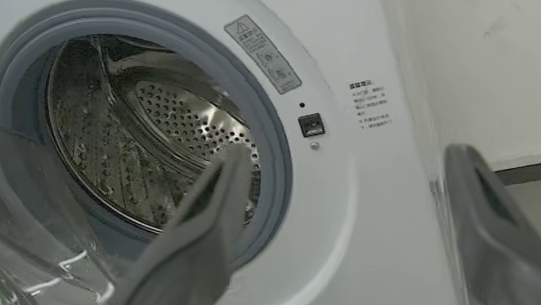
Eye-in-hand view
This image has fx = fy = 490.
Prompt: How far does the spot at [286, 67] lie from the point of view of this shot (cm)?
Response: around 46.2 cm

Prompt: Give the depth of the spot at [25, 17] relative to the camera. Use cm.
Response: around 51.0 cm

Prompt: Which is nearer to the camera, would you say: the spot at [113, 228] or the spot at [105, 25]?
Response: the spot at [105, 25]

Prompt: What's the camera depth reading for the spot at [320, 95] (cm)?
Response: around 46.5 cm

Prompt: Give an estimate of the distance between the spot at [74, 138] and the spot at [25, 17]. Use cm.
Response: around 20.9 cm

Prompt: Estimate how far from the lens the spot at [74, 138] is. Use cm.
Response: around 68.5 cm

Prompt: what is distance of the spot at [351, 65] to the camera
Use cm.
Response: around 42.6 cm

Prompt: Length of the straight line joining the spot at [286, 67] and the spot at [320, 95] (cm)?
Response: around 4.1 cm

